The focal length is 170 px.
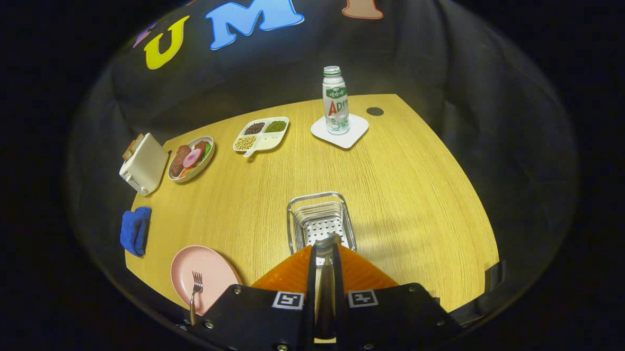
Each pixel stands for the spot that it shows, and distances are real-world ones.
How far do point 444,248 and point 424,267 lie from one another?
48mm

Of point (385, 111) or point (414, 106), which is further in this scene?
point (414, 106)

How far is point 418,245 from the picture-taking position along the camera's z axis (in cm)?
20.3

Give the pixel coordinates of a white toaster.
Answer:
[143,163]

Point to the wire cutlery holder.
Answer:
(320,219)

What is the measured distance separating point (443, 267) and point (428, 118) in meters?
0.685

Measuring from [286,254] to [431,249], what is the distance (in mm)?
222

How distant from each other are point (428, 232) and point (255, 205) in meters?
0.309

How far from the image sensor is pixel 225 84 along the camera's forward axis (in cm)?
51.5

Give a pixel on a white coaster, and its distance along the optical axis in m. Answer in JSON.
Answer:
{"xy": [348, 140], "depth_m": 0.388}

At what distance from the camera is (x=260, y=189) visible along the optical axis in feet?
1.130

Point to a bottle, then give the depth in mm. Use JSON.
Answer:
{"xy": [335, 100], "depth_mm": 334}

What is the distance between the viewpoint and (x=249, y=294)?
61 mm

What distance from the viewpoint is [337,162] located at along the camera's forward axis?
358mm

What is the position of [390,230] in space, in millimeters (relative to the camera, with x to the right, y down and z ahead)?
(118, 96, 232)

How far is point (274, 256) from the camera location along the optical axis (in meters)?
0.239

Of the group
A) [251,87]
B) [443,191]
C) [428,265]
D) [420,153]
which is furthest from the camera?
[251,87]

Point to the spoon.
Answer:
[326, 288]

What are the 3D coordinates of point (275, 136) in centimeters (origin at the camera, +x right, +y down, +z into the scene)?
(-10.1, -12.1, 45.2)

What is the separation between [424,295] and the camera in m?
0.049

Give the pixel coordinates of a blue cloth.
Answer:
[135, 230]

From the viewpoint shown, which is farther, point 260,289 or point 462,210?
point 462,210

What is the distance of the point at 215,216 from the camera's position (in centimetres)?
31.3
